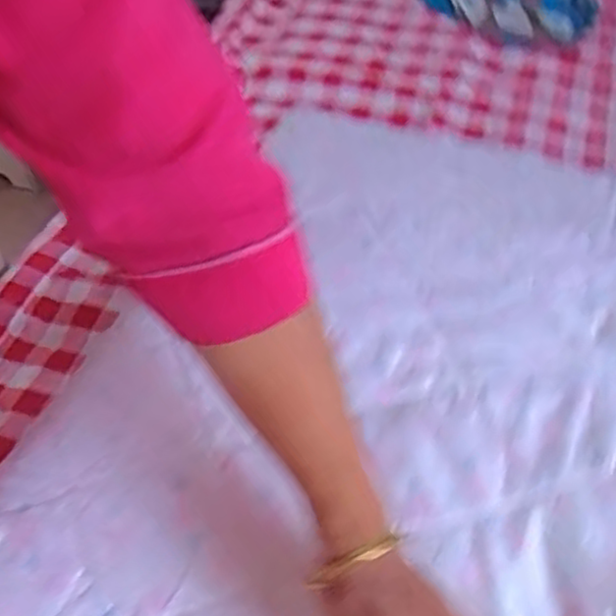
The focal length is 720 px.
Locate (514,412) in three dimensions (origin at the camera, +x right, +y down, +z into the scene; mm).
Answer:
(156, 79, 542)

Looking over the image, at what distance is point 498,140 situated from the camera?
34.13 inches

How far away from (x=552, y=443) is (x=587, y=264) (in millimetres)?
186

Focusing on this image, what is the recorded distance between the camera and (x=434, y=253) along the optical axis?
637 mm

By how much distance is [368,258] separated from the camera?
0.635 m

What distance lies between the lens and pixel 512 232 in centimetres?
64.8

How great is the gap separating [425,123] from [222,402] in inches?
19.72

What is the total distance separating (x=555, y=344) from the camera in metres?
0.591

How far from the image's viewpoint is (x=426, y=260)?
63.0 cm

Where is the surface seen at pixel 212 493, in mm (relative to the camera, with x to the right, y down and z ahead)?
(-65, 127, 485)

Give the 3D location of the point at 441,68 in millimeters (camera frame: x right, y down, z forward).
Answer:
(171, -303, 958)

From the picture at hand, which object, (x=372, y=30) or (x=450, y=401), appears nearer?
(x=450, y=401)

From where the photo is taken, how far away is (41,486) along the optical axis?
48.4 cm

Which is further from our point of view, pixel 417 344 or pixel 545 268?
pixel 545 268

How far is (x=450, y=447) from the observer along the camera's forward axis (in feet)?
1.666

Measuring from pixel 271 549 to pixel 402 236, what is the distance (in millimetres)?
310

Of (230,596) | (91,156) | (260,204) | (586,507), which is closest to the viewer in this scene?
(91,156)

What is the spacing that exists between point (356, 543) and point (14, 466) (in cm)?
26.4

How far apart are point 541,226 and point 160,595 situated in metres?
0.448

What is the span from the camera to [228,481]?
490 millimetres

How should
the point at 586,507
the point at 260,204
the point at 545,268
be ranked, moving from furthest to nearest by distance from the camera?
1. the point at 545,268
2. the point at 586,507
3. the point at 260,204

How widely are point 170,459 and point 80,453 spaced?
0.063 metres

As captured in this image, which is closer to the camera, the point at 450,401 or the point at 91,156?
the point at 91,156
